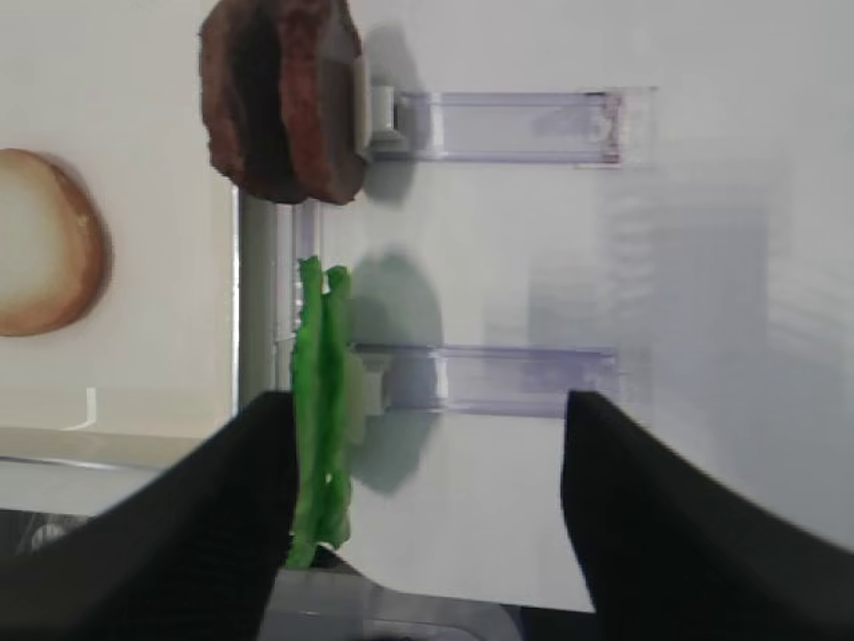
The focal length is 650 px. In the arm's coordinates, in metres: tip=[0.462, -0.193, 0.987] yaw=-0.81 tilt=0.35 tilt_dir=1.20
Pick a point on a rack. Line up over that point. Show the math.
Rack: at (487, 378)
Going straight down, the gripper lands at: (488, 324)
Offset right in the image ≈ 0.000 m
Offset up in the image ≈ -0.028 m
Image right, in the arm's axes = (cos(yaw), sin(yaw)) = (cos(-0.81), sin(-0.81)) = (0.689, -0.724)
Image up, in the arm's axes = (-sin(yaw), cos(yaw)) = (0.724, 0.689)
Move = offset right × image right + offset up × image up = 0.000 × (0.689, -0.724) + (-0.028) × (0.724, 0.689) = (-0.020, -0.019) m
New position = tip + move = (0.462, -0.193) + (-0.020, -0.019) = (0.442, -0.212) m
Length of the move = √((-0.020)² + (-0.019)²) = 0.028 m
Lined up before the move (within 0.02 m)? 0.028 ≥ 0.02, so no
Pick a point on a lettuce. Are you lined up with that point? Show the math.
Lettuce: at (320, 399)
Going straight down, the gripper lands at: (488, 324)
Offset right in the image ≈ -0.055 m
Offset up in the image ≈ -0.019 m
Image right, in the arm's axes = (cos(yaw), sin(yaw)) = (cos(-0.81), sin(-0.81)) = (0.689, -0.724)
Image up, in the arm's axes = (-sin(yaw), cos(yaw)) = (0.724, 0.689)
Move = offset right × image right + offset up × image up = -0.055 × (0.689, -0.724) + (-0.019) × (0.724, 0.689) = (-0.052, 0.027) m
New position = tip + move = (0.462, -0.193) + (-0.052, 0.027) = (0.410, -0.166) m
Length of the move = √((-0.052)² + 0.027²) = 0.059 m
Lined up (within 0.02 m)? 0.059 ≥ 0.02, so no
